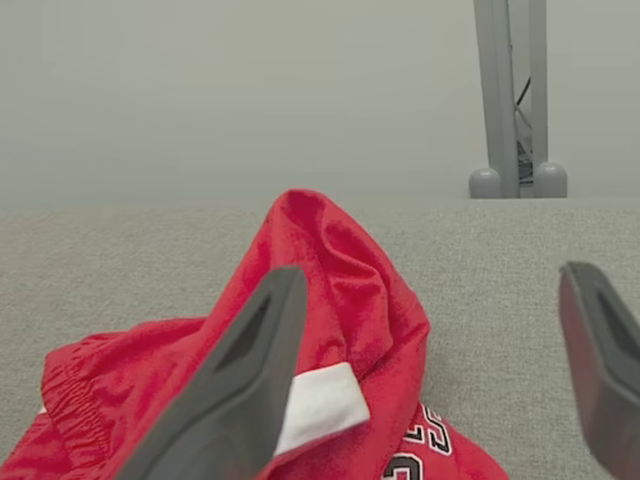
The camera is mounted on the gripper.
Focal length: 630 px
how far away is the shorts near (x=324, y=471) from the camera in this shot
Give it in cm. Return JSON. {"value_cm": 22}
Can you tell me which is farther away, the spot at pixel (x=323, y=119) or the spot at pixel (x=238, y=403)? Return JSON. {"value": "spot at pixel (x=323, y=119)"}
How long would a straight line from the spot at pixel (x=544, y=132) to the shorts near (x=324, y=471) be, in cm? Return JSON. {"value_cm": 57}
How much distance separates the camera from the spot at pixel (x=609, y=437), in cm? Return JSON. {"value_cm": 8}
I'd like the distance from the camera to the spot at pixel (x=109, y=213). Give it in cm. Return JSON. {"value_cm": 56}
Let me know the depth of the spot at pixel (x=14, y=103). Give it in cm. Return JSON. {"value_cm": 87}
Looking at this photo, what's the depth of the spot at pixel (x=544, y=132), in cm? Return JSON. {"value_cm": 69}
